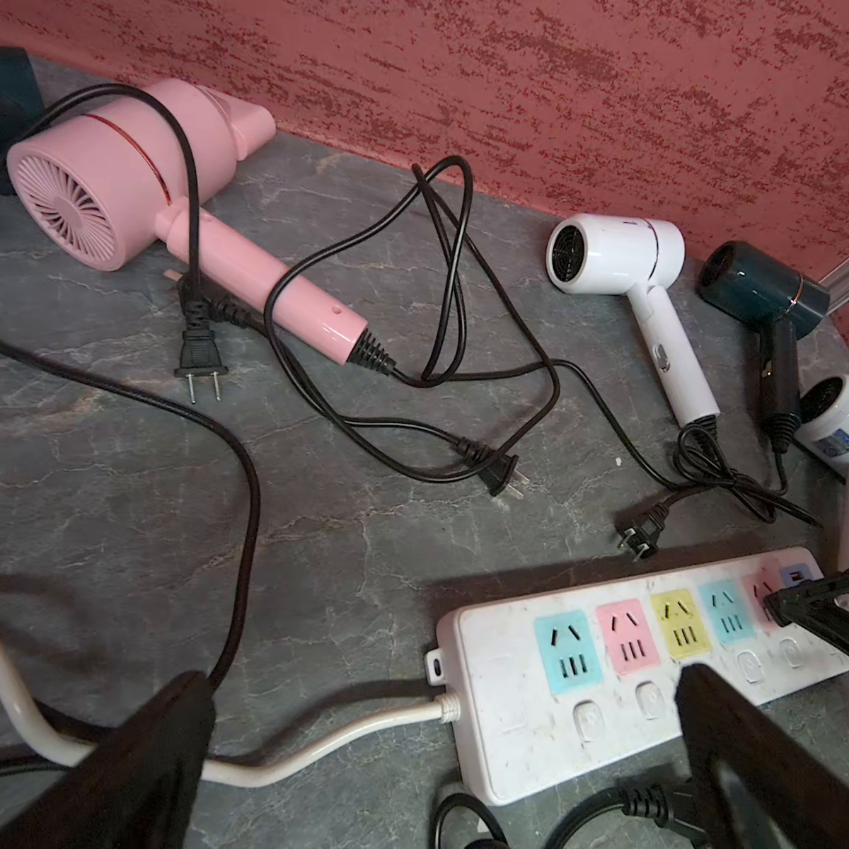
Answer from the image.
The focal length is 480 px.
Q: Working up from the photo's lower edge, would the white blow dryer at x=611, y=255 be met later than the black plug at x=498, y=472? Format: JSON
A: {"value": "yes"}
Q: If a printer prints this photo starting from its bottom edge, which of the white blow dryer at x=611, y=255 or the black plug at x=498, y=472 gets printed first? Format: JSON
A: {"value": "the black plug"}
